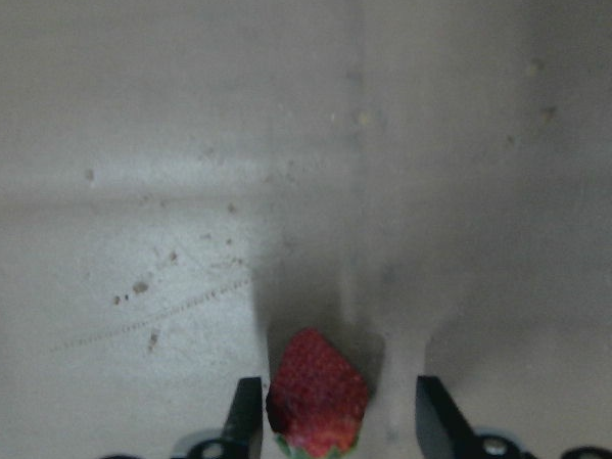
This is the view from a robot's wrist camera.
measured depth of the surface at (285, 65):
5.6in
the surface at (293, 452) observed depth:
5.4in
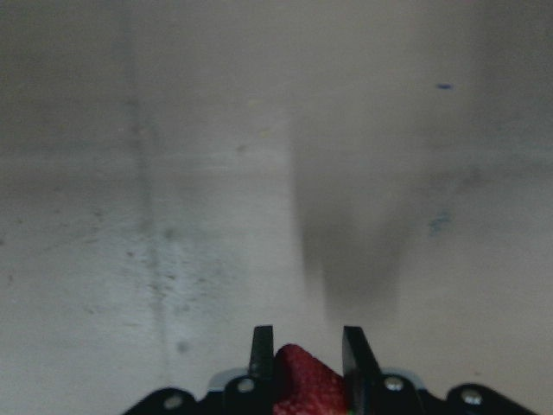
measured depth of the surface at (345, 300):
7.6in
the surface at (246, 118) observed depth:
6.8in
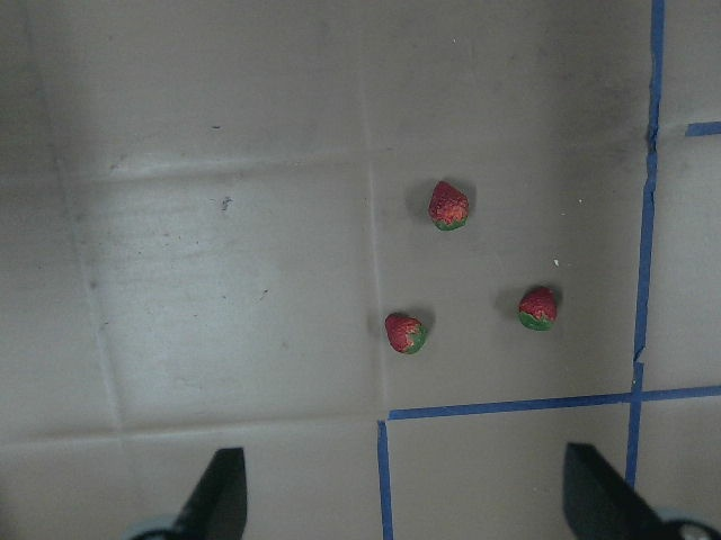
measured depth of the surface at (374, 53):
15.9in
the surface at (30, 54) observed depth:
15.9in
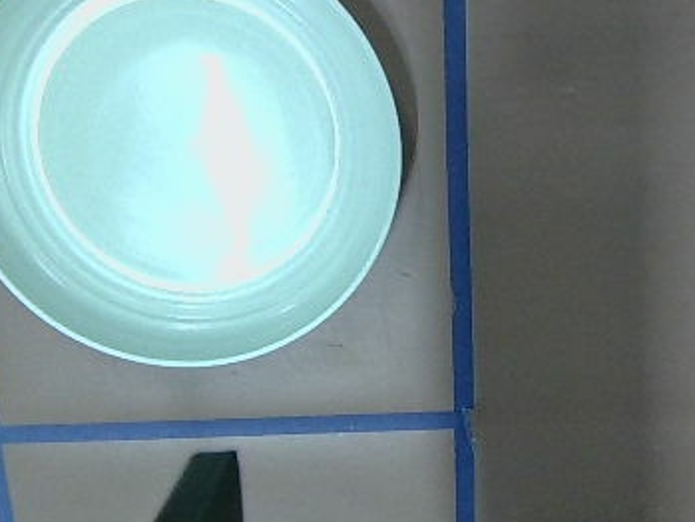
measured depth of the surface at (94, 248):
17.8in
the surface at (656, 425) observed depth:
18.6in
